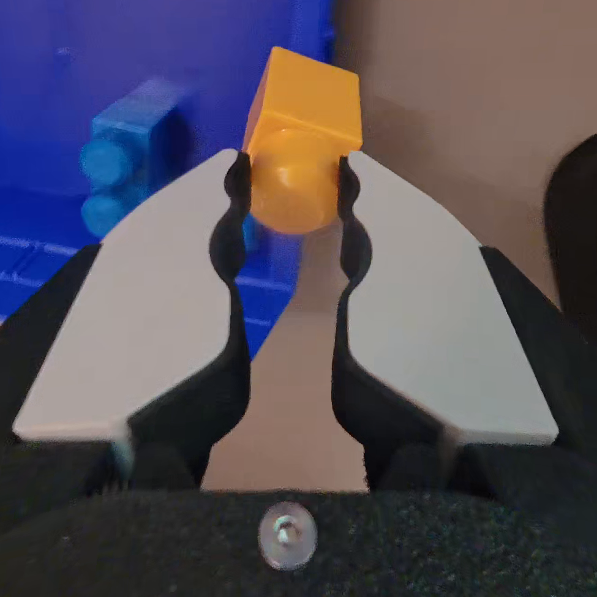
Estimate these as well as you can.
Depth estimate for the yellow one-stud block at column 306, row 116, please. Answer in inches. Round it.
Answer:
Close to 5 in.
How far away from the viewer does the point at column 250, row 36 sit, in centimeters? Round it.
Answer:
I'd say 23 cm.
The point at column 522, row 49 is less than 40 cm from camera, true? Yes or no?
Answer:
Yes.
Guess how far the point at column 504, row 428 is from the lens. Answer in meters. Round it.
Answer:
Around 0.07 m.
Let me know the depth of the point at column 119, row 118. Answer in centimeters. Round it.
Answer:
I'd estimate 24 cm.
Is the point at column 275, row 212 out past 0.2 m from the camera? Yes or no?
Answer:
No.
